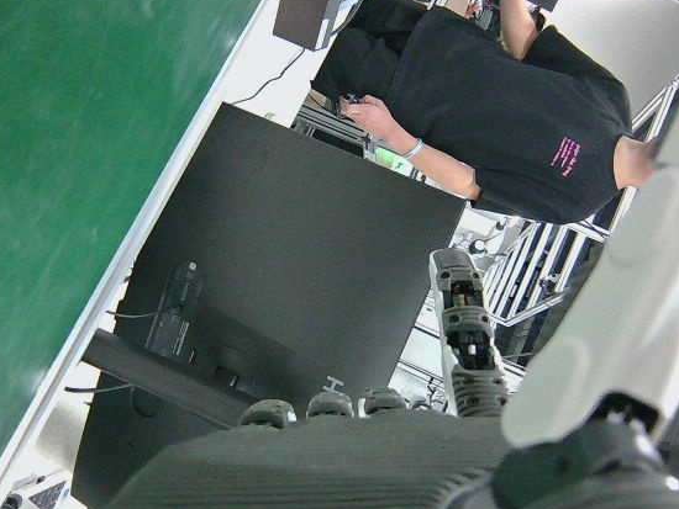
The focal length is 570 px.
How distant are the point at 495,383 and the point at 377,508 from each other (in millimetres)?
116

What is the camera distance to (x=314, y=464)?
83mm

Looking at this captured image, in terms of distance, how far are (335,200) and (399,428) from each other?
483mm

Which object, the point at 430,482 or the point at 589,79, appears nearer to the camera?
the point at 430,482

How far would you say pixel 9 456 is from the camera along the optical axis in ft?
0.773

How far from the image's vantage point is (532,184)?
5.192 ft

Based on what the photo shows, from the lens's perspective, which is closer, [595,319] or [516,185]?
[595,319]

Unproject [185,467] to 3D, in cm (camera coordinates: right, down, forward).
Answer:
(-2.2, 3.1, 8.3)

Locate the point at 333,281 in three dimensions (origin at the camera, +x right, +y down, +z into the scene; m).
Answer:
(-0.006, 0.027, 0.574)

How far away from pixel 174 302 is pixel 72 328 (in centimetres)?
38.7

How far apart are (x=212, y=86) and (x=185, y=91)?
0.026m

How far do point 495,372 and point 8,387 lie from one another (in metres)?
0.176

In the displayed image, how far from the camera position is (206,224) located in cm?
60.3

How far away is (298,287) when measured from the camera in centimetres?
58.4

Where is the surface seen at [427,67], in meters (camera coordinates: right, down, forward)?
(0.241, -0.511, 1.574)

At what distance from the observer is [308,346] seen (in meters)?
0.585

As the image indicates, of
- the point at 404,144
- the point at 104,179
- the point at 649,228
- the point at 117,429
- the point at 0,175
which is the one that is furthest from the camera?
the point at 404,144

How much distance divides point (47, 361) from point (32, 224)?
7.6cm

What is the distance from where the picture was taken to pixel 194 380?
0.549m

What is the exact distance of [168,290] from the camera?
0.621 meters

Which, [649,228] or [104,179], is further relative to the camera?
[104,179]

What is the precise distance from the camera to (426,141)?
1.625 metres

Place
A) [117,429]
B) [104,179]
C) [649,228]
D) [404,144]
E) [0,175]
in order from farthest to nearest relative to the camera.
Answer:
[404,144], [117,429], [104,179], [0,175], [649,228]
